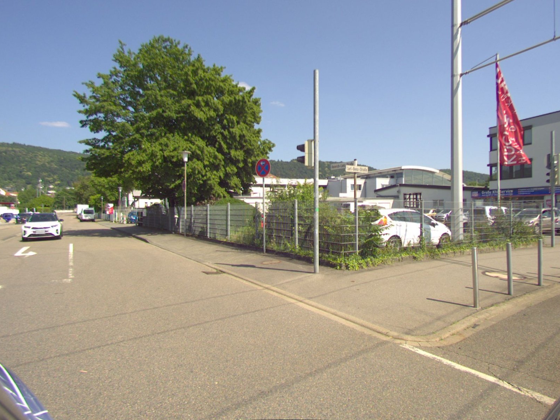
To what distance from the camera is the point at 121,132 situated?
21.0 metres

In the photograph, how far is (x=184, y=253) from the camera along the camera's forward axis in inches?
511

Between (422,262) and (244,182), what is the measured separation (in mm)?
18553

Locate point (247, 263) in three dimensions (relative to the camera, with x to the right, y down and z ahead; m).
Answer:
(-0.89, 1.46, 9.78)

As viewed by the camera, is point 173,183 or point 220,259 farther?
point 173,183

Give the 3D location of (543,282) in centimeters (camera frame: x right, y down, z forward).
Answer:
(543, 145, 706)

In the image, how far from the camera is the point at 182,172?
19548 mm

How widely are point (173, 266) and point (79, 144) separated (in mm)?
15140

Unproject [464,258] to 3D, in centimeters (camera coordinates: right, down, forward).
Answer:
(529, 134, 988)

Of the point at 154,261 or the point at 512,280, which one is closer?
the point at 512,280

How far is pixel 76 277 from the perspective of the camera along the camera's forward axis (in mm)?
8397

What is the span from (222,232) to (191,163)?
19.7 feet

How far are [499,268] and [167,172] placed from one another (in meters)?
17.7

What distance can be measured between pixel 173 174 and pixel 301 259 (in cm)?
1339

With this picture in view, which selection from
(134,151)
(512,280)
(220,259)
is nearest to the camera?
(512,280)

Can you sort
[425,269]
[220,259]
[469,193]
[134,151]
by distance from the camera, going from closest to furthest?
1. [425,269]
2. [220,259]
3. [134,151]
4. [469,193]

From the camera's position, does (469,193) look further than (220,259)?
Yes

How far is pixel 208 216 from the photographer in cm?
1626

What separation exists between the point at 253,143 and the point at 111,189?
1693 inches

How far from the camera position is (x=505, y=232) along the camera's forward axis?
12387 millimetres

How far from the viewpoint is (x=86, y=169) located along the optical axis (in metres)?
21.8

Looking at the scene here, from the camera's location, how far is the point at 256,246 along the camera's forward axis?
12.0 m

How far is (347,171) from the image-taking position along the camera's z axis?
336 inches
